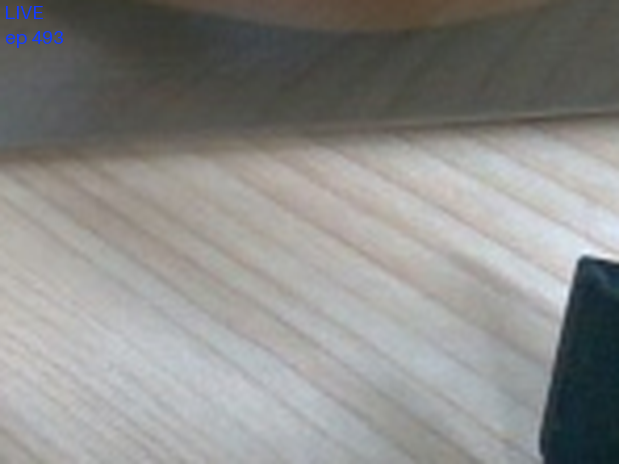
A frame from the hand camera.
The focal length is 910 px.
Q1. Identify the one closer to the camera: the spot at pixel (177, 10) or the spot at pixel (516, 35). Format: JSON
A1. {"result": "spot at pixel (177, 10)"}

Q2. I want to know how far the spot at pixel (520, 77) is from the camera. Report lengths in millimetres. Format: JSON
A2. {"result_mm": 126}

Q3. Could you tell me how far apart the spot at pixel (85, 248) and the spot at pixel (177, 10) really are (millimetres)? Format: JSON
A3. {"result_mm": 45}

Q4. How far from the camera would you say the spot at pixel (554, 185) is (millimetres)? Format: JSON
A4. {"result_mm": 138}

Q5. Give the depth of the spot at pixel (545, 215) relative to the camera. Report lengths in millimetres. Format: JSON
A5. {"result_mm": 135}

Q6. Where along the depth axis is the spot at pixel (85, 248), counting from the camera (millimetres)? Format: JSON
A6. {"result_mm": 121}

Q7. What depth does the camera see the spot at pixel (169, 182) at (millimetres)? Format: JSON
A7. {"result_mm": 129}

